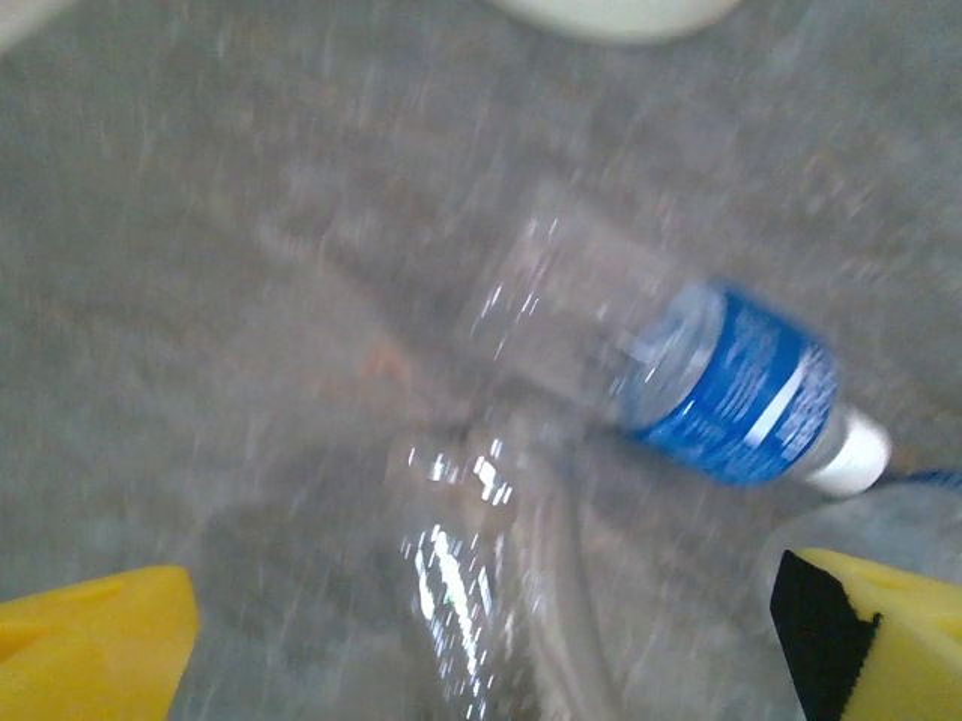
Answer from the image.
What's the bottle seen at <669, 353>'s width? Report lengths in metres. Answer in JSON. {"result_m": 0.060}
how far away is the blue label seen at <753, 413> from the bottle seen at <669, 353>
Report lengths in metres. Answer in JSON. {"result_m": 0.034}
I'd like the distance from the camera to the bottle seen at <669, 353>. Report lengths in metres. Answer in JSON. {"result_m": 0.204}
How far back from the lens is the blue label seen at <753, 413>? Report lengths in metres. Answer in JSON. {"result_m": 0.184}
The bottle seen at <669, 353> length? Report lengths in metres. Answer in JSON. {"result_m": 0.162}
